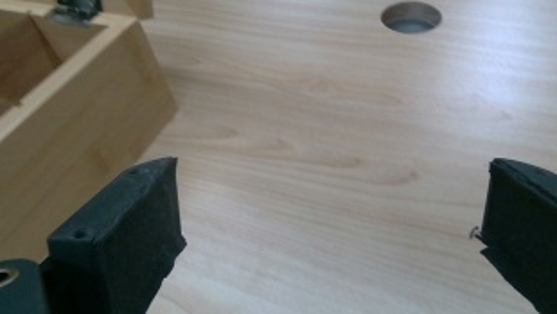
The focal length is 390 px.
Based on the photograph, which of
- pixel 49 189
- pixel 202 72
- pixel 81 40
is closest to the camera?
pixel 49 189

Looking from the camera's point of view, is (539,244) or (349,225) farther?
(349,225)

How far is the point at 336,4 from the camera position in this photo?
34.9 centimetres

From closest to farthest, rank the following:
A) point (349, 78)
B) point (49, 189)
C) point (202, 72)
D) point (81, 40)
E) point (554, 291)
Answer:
point (554, 291)
point (49, 189)
point (81, 40)
point (349, 78)
point (202, 72)

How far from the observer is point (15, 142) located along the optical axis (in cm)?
18.4

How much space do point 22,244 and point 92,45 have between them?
0.359 ft

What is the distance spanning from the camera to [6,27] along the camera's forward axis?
0.906 feet

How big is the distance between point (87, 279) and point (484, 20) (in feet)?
1.098

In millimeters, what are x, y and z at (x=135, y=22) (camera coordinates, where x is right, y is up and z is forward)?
(-83, 79, 232)

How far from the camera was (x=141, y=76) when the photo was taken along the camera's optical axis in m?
0.247

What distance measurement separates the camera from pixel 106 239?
6.5 cm

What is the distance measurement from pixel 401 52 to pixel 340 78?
5.4cm

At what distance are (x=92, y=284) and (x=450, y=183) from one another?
0.636ft

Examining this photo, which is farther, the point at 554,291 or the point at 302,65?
the point at 302,65

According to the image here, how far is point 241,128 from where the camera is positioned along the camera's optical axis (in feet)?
0.869

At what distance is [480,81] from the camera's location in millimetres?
260

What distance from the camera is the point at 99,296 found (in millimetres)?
66

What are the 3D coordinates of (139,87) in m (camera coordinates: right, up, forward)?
(-0.087, 0.044, 0.248)

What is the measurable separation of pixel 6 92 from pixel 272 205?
184 mm

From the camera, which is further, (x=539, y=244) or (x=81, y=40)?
(x=81, y=40)

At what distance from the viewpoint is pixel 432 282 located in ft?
0.595

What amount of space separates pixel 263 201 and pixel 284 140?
1.85 inches

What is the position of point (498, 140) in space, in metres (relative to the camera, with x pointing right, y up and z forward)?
(0.132, 0.010, 0.226)
